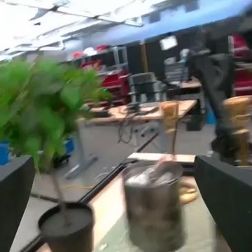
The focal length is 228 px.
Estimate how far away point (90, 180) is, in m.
2.856
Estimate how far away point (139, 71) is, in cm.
482.2
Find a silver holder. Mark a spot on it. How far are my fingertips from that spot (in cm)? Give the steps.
Where the fingertips would meet: pixel (116, 167), depth ≈ 11.0 cm
Silver holder: pixel (154, 206), depth ≈ 26.3 cm
Ahead = object depth - fingertip depth = 26.3 - 11.0 = 15.3 cm
Right of the fingertips ≈ 5.8 cm
Down from the fingertips ≈ 7.2 cm
Distance = √(ahead² + right² + down²) = √(15.3² + 5.8² + 7.2²) = 17.9 cm
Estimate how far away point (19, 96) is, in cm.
31.7
